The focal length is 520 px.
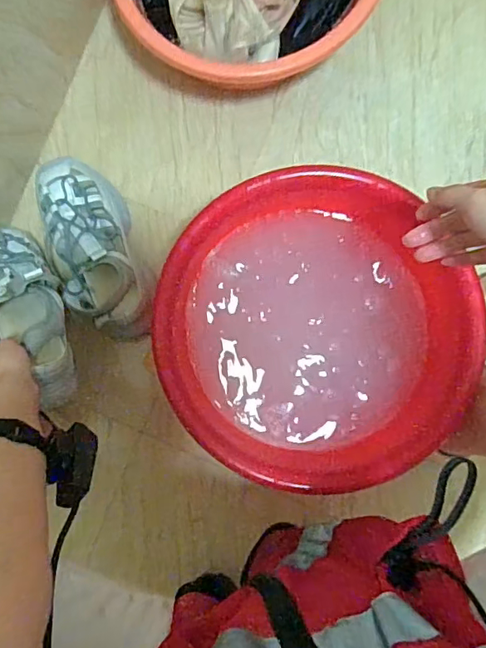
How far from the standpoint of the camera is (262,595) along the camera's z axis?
1.229ft

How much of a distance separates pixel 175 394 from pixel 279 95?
445 mm

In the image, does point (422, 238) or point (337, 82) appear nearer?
point (422, 238)

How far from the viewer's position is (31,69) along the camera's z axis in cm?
63.5

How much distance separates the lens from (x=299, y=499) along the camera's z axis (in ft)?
2.304

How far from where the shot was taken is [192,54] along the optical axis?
2.160 feet

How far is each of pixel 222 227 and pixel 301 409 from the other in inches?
9.93

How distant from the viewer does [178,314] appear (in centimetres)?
61.4

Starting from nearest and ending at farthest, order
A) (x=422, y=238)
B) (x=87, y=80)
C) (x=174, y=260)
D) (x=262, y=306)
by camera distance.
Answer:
(x=422, y=238) → (x=174, y=260) → (x=262, y=306) → (x=87, y=80)

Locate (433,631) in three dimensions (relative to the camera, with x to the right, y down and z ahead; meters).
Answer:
(0.113, 0.186, 0.321)

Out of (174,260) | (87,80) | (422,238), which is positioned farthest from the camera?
(87,80)

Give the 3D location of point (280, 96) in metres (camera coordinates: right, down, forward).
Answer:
(0.048, -0.316, 0.744)

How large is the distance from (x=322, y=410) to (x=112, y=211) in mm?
379

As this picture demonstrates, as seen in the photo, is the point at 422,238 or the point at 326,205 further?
the point at 326,205

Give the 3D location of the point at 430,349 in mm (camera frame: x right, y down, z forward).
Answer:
(219, 31, 643)

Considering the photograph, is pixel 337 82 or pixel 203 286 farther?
pixel 337 82

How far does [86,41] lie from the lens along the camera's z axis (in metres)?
0.722

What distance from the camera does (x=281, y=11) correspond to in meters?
0.651

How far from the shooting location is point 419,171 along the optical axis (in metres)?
0.742

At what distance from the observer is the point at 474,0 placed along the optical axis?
771mm

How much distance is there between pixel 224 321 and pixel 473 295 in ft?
0.924

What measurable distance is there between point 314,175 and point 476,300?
0.227m

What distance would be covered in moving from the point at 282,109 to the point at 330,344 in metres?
0.339
